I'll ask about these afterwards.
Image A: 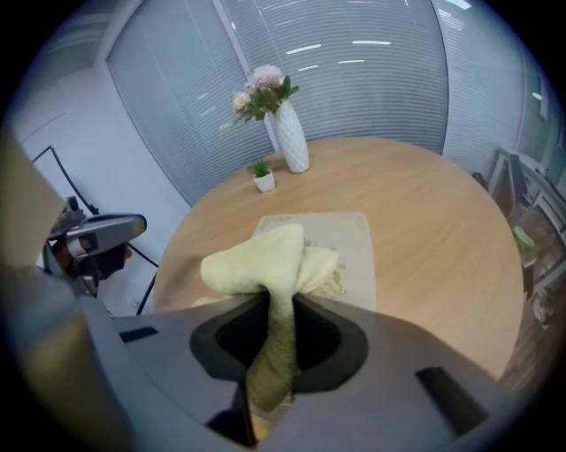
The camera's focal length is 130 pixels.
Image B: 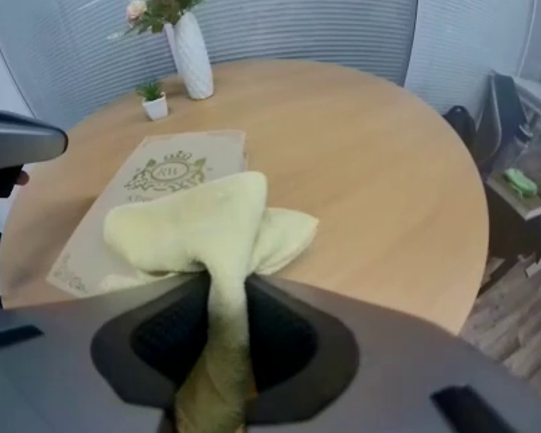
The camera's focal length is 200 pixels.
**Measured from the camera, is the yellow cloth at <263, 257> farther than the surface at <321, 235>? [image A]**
No.

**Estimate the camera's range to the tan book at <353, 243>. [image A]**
0.129 m.

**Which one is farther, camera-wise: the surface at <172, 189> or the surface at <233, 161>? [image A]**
The surface at <172, 189>.

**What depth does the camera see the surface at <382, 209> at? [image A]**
0.199 m.

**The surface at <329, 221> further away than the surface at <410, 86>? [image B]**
No.

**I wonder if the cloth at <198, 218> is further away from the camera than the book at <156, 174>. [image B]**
No.

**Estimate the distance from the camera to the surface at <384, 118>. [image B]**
0.323 m.

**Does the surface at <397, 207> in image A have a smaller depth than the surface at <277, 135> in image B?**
Yes.

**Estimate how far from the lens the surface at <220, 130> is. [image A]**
0.681 m.

